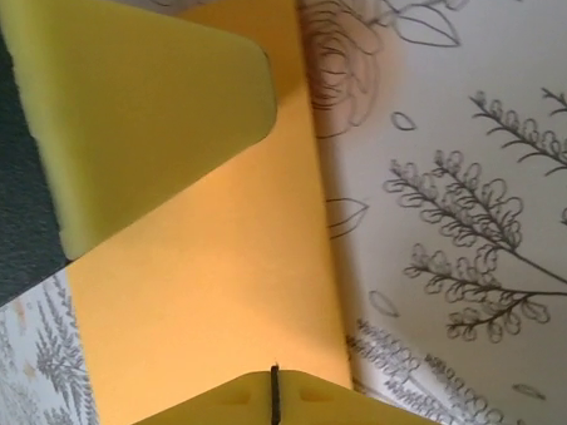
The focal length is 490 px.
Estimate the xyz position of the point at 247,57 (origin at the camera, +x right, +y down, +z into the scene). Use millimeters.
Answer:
(-6, -25, 78)

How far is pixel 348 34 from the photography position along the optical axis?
9.1cm

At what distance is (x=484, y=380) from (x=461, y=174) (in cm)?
3.8

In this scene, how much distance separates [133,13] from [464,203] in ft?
0.196

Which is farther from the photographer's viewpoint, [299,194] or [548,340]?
[299,194]

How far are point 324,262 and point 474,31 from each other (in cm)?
5.4

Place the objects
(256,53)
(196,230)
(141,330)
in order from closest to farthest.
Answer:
(256,53)
(196,230)
(141,330)

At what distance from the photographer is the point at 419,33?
0.268ft

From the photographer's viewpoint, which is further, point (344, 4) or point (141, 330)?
point (141, 330)

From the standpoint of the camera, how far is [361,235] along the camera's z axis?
0.100 m

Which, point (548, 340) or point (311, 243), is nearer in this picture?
point (548, 340)

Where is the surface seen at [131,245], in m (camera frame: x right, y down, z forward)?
(-0.047, 0.010, 0.151)

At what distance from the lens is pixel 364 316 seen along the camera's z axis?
105mm

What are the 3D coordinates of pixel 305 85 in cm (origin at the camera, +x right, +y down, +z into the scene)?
(0.4, -2.5, 9.8)

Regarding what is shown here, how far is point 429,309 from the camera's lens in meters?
0.093

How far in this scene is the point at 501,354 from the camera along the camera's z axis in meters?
0.086

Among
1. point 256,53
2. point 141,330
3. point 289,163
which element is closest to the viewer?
point 256,53

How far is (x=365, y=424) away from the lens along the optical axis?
71mm

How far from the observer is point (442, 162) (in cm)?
8.5

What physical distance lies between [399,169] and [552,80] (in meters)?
0.029

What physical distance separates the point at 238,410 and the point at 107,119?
4.6 centimetres

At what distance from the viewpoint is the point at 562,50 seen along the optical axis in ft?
0.225
